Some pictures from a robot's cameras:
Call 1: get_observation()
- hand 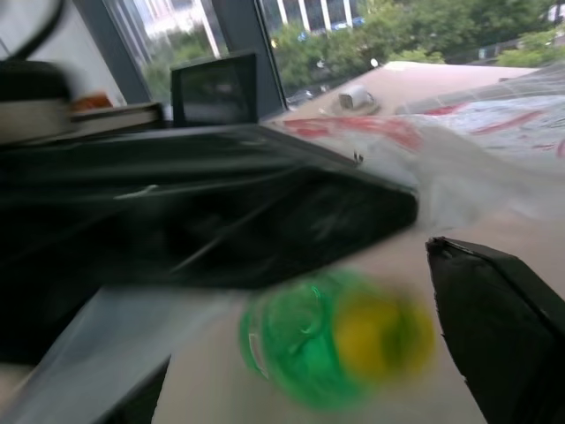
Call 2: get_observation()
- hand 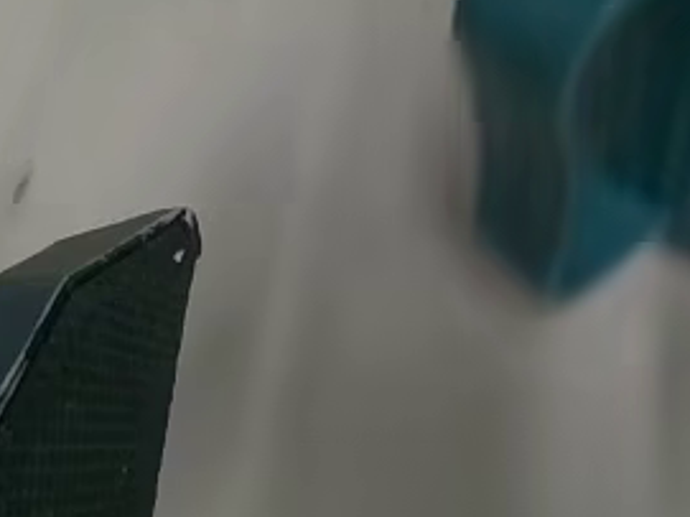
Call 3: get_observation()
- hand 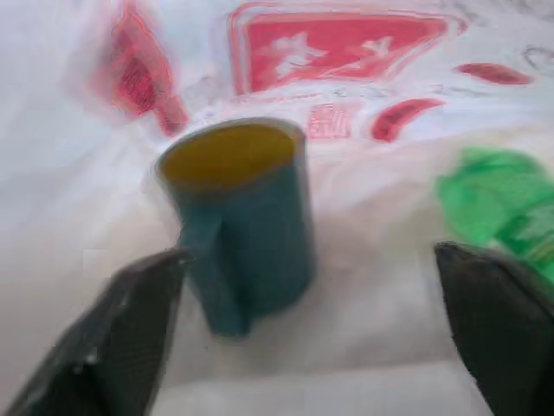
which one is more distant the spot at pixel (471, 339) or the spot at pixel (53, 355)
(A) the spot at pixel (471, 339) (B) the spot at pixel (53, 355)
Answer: (A)
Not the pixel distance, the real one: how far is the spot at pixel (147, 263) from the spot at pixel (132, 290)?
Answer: 12 mm
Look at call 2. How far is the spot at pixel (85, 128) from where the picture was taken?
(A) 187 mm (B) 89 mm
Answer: (A)
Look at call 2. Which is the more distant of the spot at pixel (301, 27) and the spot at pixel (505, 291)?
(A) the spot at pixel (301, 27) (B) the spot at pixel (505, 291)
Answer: (A)
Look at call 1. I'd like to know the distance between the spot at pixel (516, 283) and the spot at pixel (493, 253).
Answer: 12 mm
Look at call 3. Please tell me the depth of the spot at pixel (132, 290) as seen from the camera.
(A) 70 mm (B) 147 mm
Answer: (A)
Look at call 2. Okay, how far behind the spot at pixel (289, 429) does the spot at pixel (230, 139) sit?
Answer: 26 mm
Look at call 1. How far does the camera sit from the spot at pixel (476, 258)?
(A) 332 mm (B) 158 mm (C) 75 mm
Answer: (C)
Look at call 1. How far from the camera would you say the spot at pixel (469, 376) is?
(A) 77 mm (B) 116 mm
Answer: (A)
